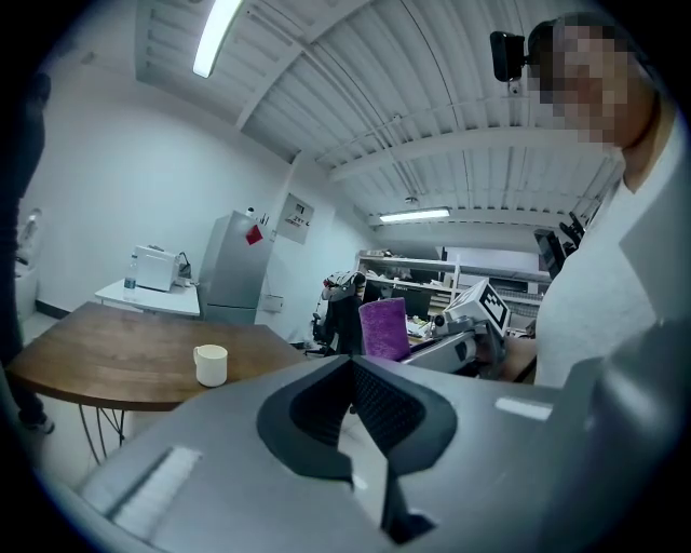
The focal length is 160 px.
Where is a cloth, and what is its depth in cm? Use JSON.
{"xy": [384, 333], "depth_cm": 15.8}
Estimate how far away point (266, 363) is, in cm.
54.6
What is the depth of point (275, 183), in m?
2.11
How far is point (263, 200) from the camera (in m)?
2.02
